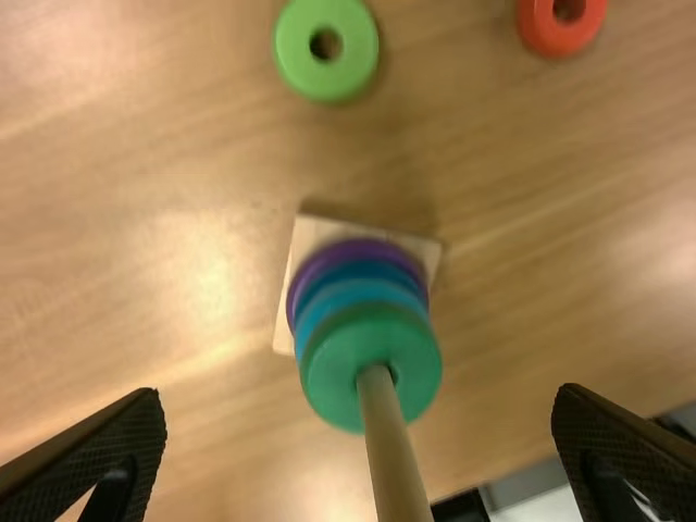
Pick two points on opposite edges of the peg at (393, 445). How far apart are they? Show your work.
Actual span ≈ 1.4 cm
Edge pixels: (367, 453), (410, 441)
Span in the image = sqrt((410 - 367)^2 + (453 - 441)^2) = 45 px
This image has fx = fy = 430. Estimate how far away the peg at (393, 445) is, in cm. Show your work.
Depth = focal length * actual span / span in the image = 430 * 1.4 / 45 = 13.4 cm
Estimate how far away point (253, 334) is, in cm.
26.6
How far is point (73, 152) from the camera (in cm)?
22.5
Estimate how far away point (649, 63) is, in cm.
23.9
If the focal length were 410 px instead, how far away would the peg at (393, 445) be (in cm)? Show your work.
Depth = focal length * actual span / span in the image = 410 * 1.4 / 45 = 12.8 cm
